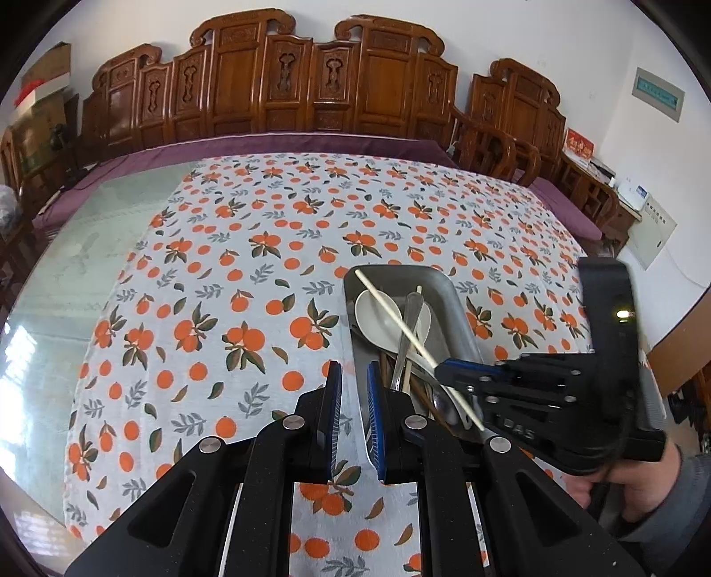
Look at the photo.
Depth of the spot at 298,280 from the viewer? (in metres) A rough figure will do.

0.34

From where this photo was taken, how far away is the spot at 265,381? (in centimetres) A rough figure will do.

25

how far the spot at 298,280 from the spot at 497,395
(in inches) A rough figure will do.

10

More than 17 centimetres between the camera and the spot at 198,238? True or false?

True

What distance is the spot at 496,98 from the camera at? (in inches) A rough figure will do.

40

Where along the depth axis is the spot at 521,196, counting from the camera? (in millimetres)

658

